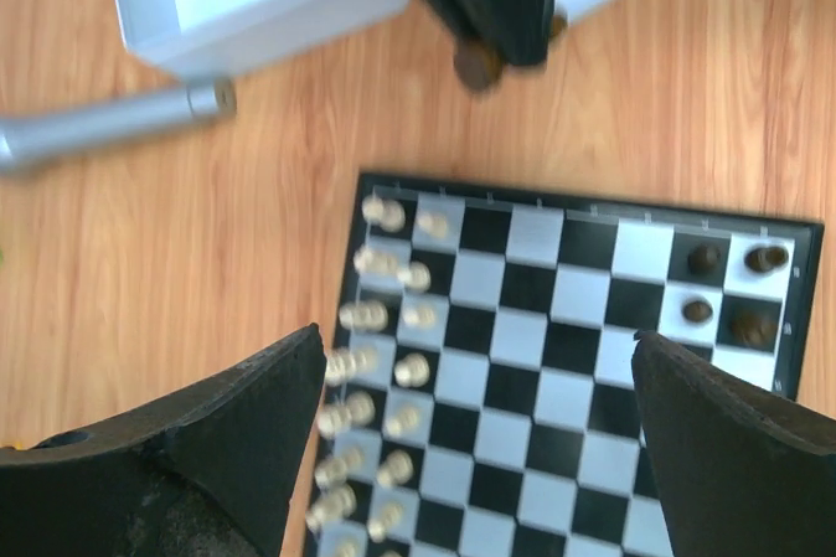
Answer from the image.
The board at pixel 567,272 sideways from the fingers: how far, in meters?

Should be 0.052 meters right.

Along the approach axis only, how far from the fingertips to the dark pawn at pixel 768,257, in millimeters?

Around 115 millimeters to go.

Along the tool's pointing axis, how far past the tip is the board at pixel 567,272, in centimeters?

About 12.7 centimeters, forward only.

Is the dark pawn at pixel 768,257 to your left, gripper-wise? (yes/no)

No.

